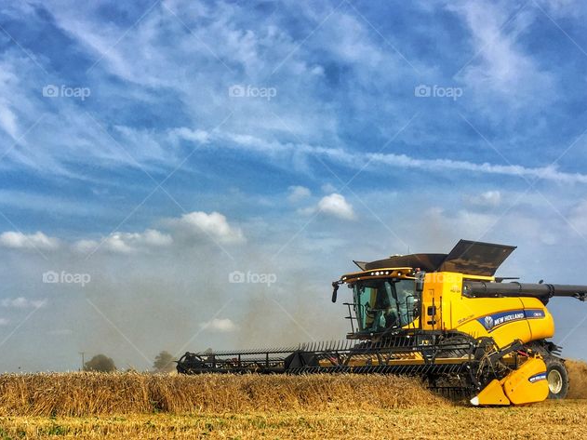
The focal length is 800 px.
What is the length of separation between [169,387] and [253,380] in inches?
62.9

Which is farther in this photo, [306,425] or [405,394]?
[405,394]

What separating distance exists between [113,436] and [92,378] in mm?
2881

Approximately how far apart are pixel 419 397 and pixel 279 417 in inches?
155

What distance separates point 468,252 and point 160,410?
914 centimetres

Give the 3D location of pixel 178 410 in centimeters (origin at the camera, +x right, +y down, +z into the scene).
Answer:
(-192, 318, 1321)

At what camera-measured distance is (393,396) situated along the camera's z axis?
15.2m

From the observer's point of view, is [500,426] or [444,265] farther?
[444,265]

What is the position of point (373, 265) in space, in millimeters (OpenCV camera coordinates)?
(2019, 1157, 20471)

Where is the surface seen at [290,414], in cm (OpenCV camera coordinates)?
(-5, 321, 1322)

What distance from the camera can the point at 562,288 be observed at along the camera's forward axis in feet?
72.4

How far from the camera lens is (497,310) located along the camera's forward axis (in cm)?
1935

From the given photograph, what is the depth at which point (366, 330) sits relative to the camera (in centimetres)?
1953

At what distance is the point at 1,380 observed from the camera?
41.4 ft

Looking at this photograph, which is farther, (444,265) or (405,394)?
(444,265)

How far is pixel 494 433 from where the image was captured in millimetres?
11849

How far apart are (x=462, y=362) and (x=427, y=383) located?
864mm

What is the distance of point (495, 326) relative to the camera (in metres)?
19.1

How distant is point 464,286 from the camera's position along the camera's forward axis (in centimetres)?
1894

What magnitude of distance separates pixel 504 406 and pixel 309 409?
4.48 m

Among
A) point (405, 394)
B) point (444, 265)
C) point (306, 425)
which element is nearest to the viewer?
point (306, 425)

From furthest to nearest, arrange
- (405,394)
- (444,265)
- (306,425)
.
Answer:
(444,265)
(405,394)
(306,425)

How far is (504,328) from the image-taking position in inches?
758
